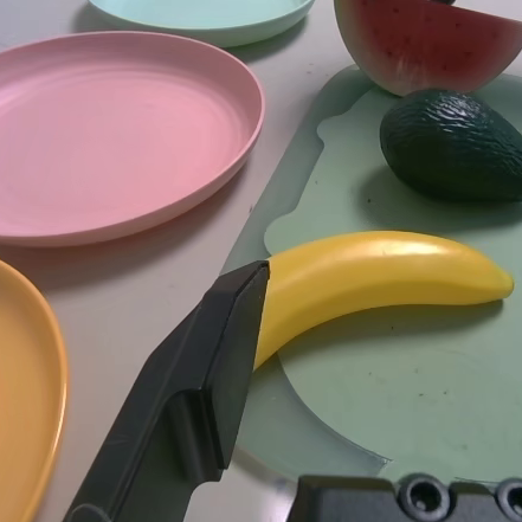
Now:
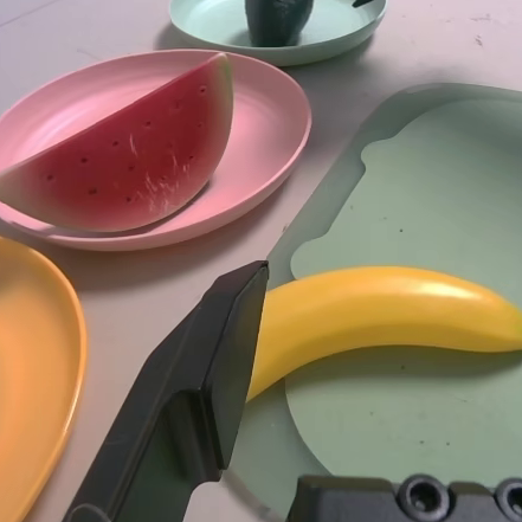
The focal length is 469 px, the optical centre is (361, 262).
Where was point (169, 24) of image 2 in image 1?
[86, 4]
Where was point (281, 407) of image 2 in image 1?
[279, 379]
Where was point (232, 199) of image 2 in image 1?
[192, 183]
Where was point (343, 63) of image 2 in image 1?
[282, 43]
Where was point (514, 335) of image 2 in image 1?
[494, 285]
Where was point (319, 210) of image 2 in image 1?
[283, 187]
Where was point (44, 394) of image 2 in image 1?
[20, 400]
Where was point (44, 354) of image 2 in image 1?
[11, 359]
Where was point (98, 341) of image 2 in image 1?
[70, 339]
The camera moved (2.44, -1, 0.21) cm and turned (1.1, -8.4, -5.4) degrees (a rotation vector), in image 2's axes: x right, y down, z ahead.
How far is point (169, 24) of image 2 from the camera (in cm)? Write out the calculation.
Match in image 1: (86, 4)
Lens distortion: small
Without the rotation = (86, 4) rotated by (-1.1, 8.4, 5.4) degrees = (196, 12)
Parallax in x = 196 - 169 = 27 px
Pixels from centre = 196 - 361 = -165 px
Depth = (focal length · move right - pixels from centre · move ahead) / parallax = (469 · 2.44 - (-165) · 0.21) / 27 = (1144.36 - (-34.65)) / 27 = 1179.01 / 27 = 43.7 cm
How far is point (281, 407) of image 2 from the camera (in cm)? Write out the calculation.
Match in image 1: (279, 379)
Lens distortion: small
Without the rotation = (279, 379) rotated by (-1.1, 8.4, 5.4) degrees = (337, 382)
Parallax in x = 337 - 281 = 56 px
Pixels from centre = 337 - 361 = -24 px
Depth = (focal length · move right - pixels from centre · move ahead) / parallax = (469 · 2.44 - (-24) · 0.21) / 56 = (1144.36 - (-5.04)) / 56 = 1149.4 / 56 = 20.5 cm
